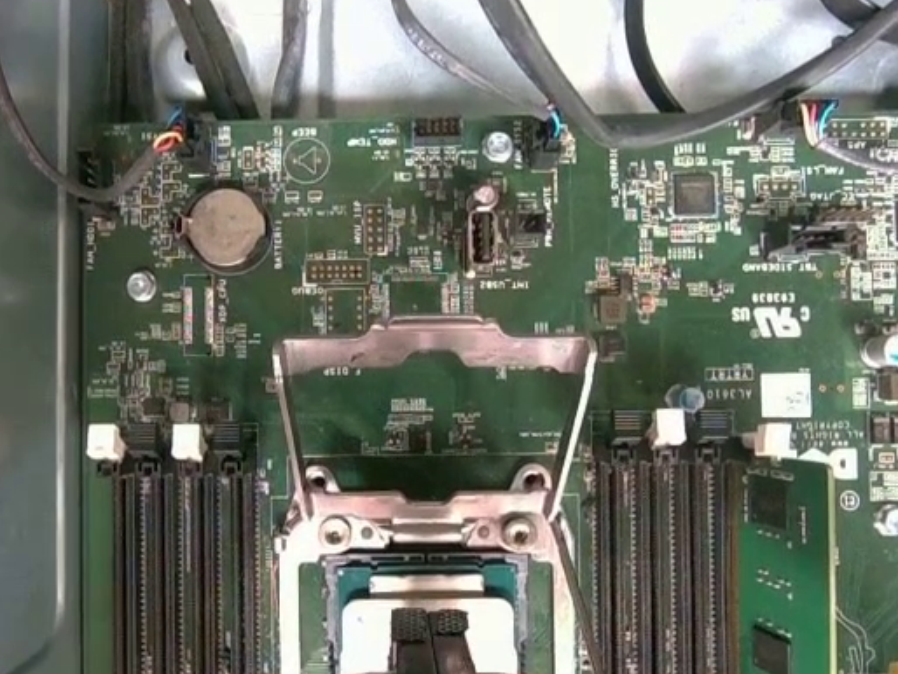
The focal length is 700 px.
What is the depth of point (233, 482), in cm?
17.8
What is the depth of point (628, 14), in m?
0.19
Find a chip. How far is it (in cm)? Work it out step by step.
Position in the image: (692, 187)
Edge pixels: (695, 173), (695, 217)
Span in the image = 217 - 173 = 44 px
True span ≈ 1.2 cm
Depth = focal length * true span / span in the image = 700 * 1.2 / 44 = 19.1 cm
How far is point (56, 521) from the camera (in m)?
0.17
